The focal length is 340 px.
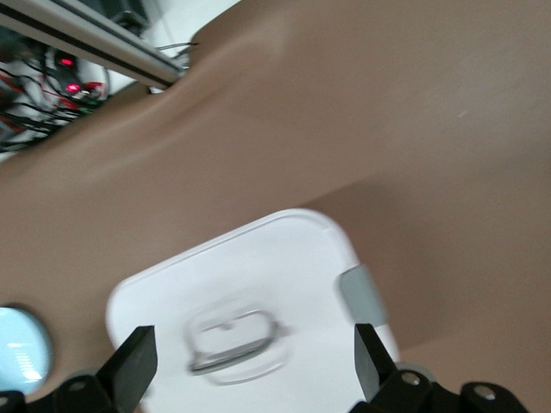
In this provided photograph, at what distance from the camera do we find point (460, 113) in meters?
0.45

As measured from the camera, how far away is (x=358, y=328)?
0.14 meters

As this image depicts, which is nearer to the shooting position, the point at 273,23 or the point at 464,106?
the point at 464,106

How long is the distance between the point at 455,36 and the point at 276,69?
9.75 inches

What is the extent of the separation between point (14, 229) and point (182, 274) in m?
0.50

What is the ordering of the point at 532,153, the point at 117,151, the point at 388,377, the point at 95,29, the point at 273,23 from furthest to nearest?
the point at 117,151 → the point at 273,23 → the point at 532,153 → the point at 95,29 → the point at 388,377

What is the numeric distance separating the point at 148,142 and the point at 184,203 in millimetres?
125

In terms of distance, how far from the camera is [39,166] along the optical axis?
64.7cm

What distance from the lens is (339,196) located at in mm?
502

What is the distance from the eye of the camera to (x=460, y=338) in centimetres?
47.6

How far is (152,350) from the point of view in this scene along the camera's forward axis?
0.14 meters

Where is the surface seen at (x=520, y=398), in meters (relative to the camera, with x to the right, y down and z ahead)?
(0.341, 0.267, 0.460)

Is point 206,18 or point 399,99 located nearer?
point 399,99

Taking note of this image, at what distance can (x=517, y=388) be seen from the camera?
461 mm

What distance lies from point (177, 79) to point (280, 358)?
1.447 feet

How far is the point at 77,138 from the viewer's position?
0.62m

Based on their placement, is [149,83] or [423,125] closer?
[423,125]

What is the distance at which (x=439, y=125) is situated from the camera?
458mm

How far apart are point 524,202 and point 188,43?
1.784 ft

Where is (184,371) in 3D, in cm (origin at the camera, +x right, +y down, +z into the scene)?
(-11.5, 20.8, 42.0)

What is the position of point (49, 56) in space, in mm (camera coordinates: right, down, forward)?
(-407, -269, 604)

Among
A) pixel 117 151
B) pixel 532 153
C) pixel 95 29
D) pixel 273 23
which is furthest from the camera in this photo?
pixel 117 151

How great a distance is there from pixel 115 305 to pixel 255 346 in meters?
0.19
